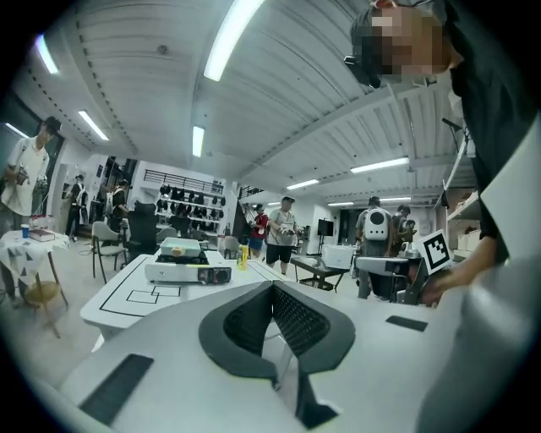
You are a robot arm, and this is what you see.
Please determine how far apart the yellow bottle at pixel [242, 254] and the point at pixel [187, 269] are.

1.1 ft

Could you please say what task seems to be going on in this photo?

People seem to be working with or testing robotic gripper equipment in a large indoor workspace.

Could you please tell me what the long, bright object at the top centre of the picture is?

It is a bright tube-shaped ceiling light.

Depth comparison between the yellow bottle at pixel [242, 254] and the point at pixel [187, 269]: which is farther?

The yellow bottle

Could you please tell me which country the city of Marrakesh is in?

Morocco

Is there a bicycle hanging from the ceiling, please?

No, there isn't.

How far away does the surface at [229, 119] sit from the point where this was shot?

6.3 ft

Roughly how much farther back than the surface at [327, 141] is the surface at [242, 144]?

1.7 ft

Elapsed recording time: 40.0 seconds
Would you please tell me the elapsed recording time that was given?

The elapsed recording time given is 40.0 seconds.

